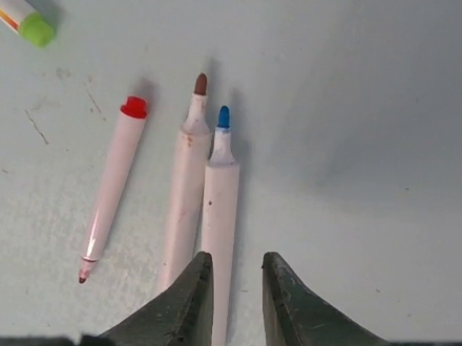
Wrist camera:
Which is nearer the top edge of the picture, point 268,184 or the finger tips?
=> point 268,184
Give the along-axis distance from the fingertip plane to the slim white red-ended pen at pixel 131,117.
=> 4.6 cm
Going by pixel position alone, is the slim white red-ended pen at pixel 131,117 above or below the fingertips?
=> above
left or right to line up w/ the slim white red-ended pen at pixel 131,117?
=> left
